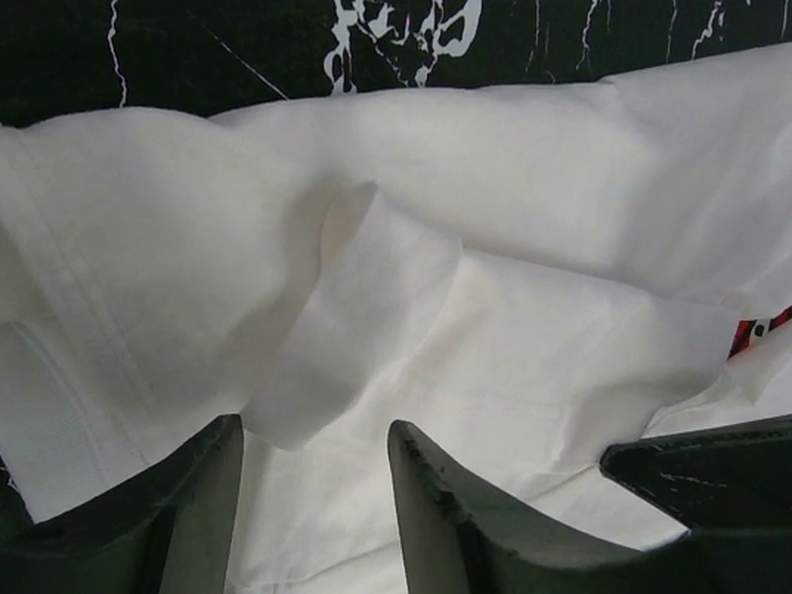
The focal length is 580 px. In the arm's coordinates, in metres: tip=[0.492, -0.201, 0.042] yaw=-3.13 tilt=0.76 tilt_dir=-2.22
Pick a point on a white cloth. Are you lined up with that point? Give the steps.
White cloth: pixel (522, 269)
Spot straight below the gripper: (313, 433)
Gap right in the picture ≈ 0.072 m
Gap up in the picture ≈ 0.039 m
Picture right, in the arm's axes = (cos(yaw), sin(yaw)) = (cos(-3.13), sin(-3.13)) = (-1.000, -0.012)
Picture up, in the arm's axes = (-sin(yaw), cos(yaw)) = (0.012, -1.000)
Move = gap right × picture right + gap up × picture up = 0.072 × (-1.000, -0.012) + 0.039 × (0.012, -1.000) = (-0.072, -0.040) m
Target = tip + move = (0.492, -0.201) + (-0.072, -0.040) = (0.420, -0.241) m
Distance to move = √((-0.072)² + (-0.040)²) = 0.082 m
Lined up (within 0.02 m)? 0.082 ≥ 0.02, so no
